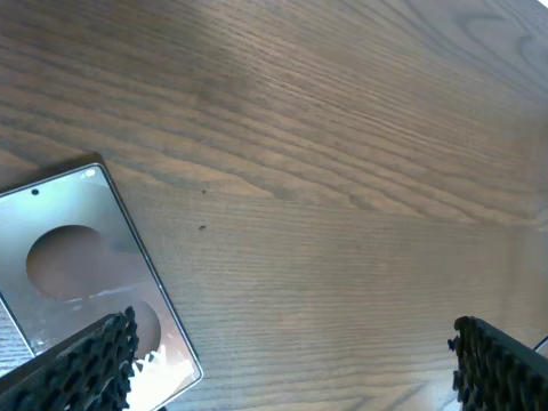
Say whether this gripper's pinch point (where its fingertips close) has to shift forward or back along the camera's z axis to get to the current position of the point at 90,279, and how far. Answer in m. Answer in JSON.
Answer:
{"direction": "forward", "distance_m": 0.139}

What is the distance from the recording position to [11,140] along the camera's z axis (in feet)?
0.742

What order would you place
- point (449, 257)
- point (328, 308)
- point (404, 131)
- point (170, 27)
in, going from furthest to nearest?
point (449, 257)
point (404, 131)
point (328, 308)
point (170, 27)

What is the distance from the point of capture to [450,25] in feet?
1.407

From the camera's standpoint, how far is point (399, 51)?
1.261 feet

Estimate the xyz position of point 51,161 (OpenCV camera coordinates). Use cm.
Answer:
(-13.4, -2.7, 23.5)

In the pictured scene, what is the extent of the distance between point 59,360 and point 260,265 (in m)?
0.230

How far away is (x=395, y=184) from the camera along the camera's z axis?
376 millimetres

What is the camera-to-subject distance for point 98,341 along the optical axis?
0.271 feet

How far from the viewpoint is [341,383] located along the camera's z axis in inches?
13.21

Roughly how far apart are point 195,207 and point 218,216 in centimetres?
1.9

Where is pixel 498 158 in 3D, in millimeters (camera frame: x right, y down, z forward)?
(301, -64, 473)

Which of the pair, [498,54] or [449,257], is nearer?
[449,257]

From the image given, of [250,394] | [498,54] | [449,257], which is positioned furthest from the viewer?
[498,54]

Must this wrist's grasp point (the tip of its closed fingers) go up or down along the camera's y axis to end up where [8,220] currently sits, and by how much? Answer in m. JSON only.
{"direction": "up", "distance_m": 0.025}

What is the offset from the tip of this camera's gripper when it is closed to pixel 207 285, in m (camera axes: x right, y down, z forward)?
(-0.056, 0.026, 0.184)

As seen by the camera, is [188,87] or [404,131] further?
[404,131]

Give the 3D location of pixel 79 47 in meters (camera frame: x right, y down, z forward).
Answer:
(-0.123, -0.100, 0.244)

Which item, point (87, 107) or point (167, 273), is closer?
point (87, 107)

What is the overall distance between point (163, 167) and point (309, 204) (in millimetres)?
126

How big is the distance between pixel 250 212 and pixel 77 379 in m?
0.226

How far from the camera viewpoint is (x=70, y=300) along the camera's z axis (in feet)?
0.751

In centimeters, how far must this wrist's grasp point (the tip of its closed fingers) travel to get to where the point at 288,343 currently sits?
23.0

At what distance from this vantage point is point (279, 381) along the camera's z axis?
0.305m

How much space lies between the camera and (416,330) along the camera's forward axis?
385mm

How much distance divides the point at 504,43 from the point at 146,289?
1.791 feet

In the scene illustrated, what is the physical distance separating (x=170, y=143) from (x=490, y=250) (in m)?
0.411
